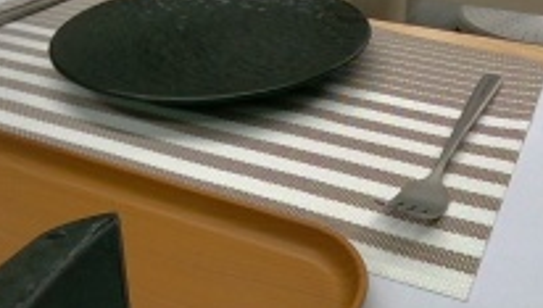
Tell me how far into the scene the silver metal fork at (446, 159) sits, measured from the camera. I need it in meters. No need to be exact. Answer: About 0.29 meters from the camera.
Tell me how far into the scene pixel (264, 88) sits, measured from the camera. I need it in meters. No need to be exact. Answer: About 0.34 meters from the camera.
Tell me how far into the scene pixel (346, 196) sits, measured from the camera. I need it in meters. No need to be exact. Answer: About 0.27 meters from the camera.
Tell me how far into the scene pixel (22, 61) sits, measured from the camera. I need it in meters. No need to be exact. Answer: About 0.42 meters from the camera.
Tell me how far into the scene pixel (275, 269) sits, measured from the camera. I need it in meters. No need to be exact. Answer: About 0.23 meters from the camera.
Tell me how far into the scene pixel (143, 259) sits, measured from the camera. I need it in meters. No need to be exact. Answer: About 0.23 meters from the camera.
